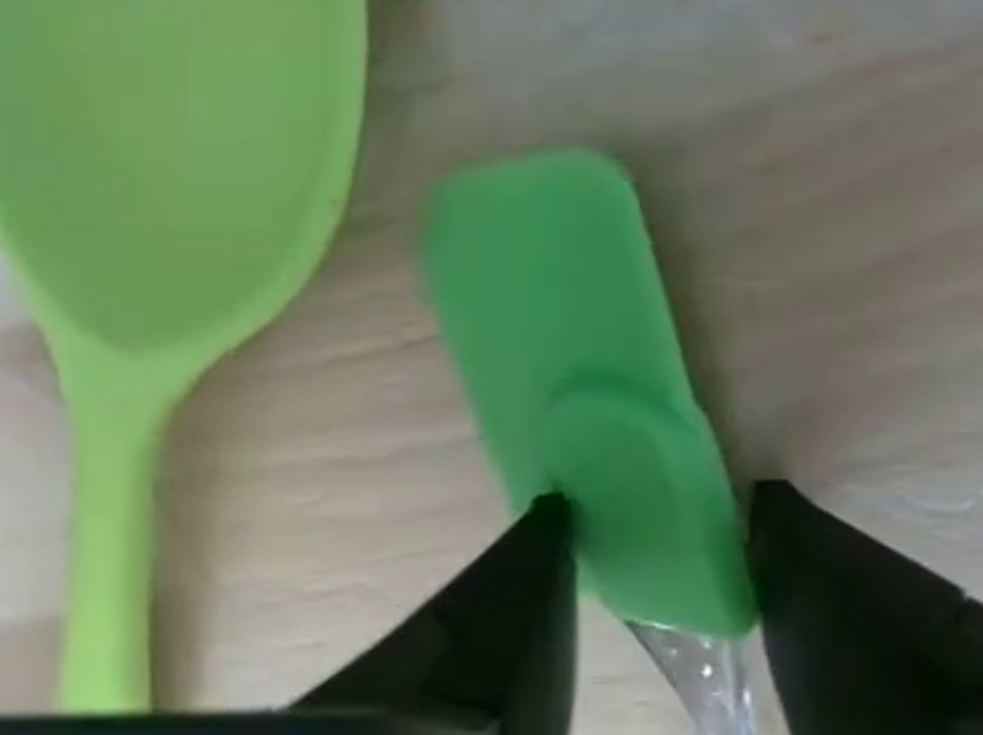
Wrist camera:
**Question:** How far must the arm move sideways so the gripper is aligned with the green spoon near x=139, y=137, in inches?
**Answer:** 2.3 in to the left.

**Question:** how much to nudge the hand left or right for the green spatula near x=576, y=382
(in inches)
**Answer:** Around 0.4 in to the left.

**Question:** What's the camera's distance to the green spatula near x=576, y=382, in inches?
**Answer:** Looks like 3.7 in.

